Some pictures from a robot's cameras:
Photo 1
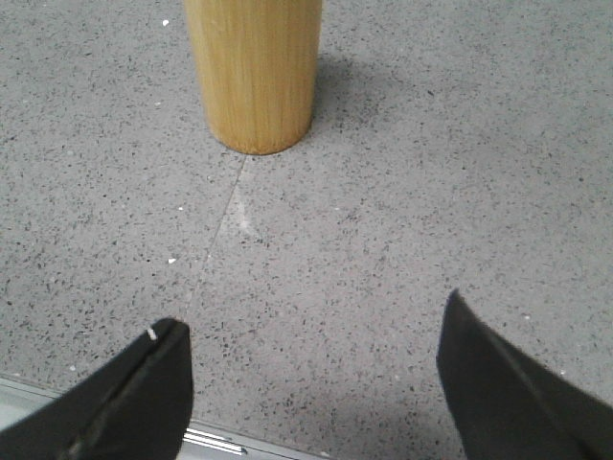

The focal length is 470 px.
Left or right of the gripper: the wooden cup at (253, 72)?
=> left
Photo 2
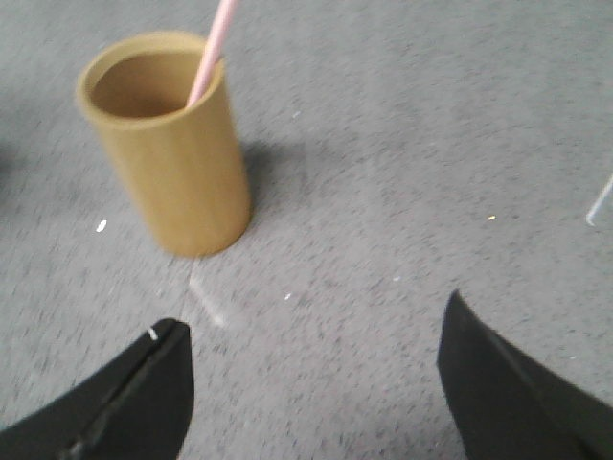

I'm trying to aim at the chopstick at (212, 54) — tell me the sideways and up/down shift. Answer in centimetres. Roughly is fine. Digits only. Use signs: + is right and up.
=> [-5, +6]
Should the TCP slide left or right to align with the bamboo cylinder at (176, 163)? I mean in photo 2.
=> left
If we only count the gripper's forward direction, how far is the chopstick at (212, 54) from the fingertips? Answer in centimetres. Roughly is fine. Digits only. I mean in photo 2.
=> 18
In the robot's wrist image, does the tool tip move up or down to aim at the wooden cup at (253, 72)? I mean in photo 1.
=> up
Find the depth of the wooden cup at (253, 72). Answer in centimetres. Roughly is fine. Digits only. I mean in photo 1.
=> 28
